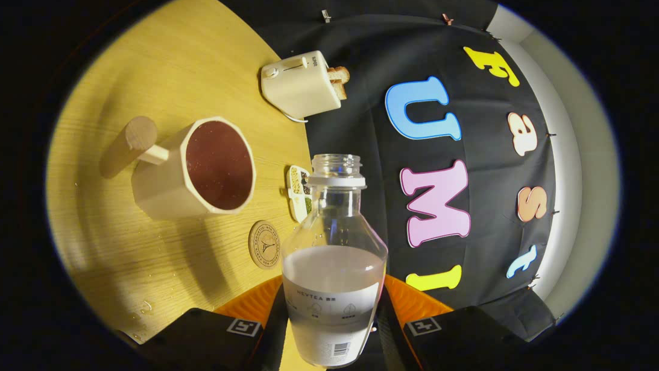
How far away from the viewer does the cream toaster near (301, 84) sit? ~38.1cm
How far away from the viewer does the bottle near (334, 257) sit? ~9.2cm
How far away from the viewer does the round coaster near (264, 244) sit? ~27.8cm
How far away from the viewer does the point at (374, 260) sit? ~9.4cm
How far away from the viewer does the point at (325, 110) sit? ~55.1cm
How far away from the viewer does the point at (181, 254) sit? ~14.5cm
